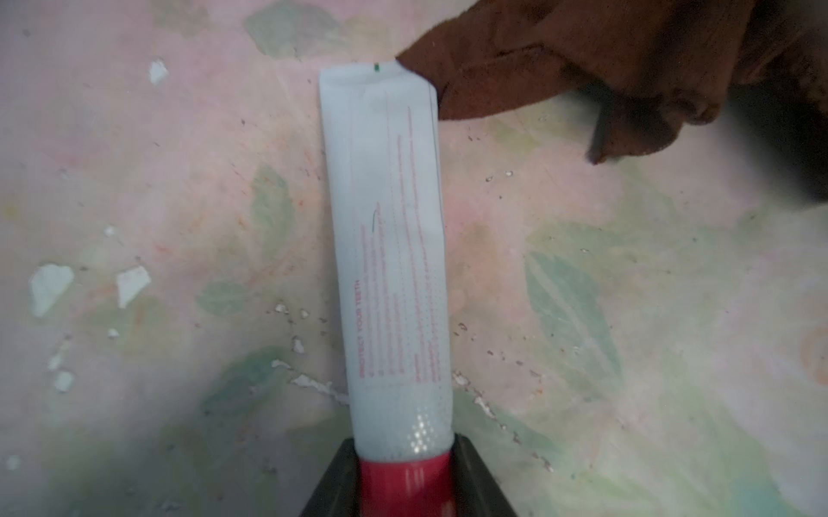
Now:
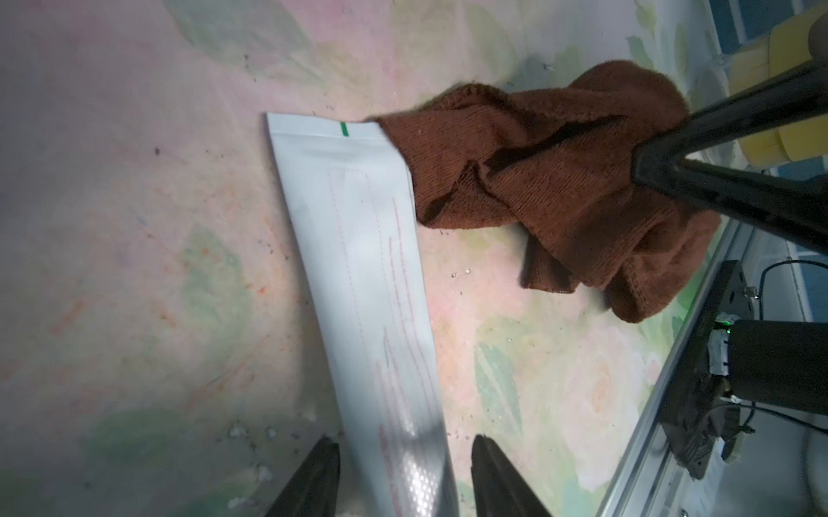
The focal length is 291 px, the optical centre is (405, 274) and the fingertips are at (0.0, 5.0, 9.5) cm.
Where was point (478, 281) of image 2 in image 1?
[526, 182]
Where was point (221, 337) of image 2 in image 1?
[272, 237]
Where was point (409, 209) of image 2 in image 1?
[428, 115]
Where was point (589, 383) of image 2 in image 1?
[787, 329]
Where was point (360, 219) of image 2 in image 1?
[372, 123]
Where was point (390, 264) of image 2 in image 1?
[397, 158]
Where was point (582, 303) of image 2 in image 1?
[744, 200]
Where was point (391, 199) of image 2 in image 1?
[406, 107]
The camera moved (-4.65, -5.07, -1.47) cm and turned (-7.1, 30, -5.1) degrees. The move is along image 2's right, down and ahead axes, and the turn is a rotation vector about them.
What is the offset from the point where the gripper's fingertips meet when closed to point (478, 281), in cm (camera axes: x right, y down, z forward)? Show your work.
In image 1: (526, 182)
Lens distortion: small
Without the rotation = (526, 182) rotated by (7.1, -30, 5.1) degrees = (378, 153)
Shift in y = 153 - 281 = -128 px
Pixels from centre = 153 - 274 = -121 px
Depth = (focal length * move down - pixels from centre * move ahead) / shift = (291 * (-5.07) - (-121) * (-1.47)) / (-128) = (-1475.37 - 177.87) / (-128) = -1653.24 / (-128) = 12.9 cm
Right of the camera = (x - centre x) * depth / focal length = (478 - 405) * 12.9 / 291 = 3.2 cm
Down from the camera = (y - centre y) * depth / focal length = (281 - 274) * 12.9 / 291 = 0.3 cm
From the fingertips = (right, down, depth) - fingertips = (3.2, 0.3, 12.9) - (0.0, 5.0, 9.5) = (3.2, -4.7, 3.4) cm
Is that point where the fingertips would close? no
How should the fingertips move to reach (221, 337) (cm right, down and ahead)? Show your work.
In image 1: (272, 237)
Lens distortion: small
Without the rotation = (272, 237) rotated by (7.1, -30, 5.1) degrees = (-7, 137)
Shift in x = -7 - 221 = -228 px
Pixels from centre = -7 - 405 = -412 px
Depth = (focal length * move right - pixels from centre * move ahead) / shift = (291 * (-4.65) - (-412) * (-1.47)) / (-228) = (-1353.15 - 605.64) / (-228) = -1958.79 / (-228) = 8.6 cm
Right of the camera ~ -5.5 cm
Down from the camera ~ 1.7 cm
From the fingertips = (right, down, depth) - fingertips = (-5.5, 1.7, 8.6) - (0.0, 5.0, 9.5) = (-5.5, -3.3, -0.9) cm
Is that point where the fingertips would close? no
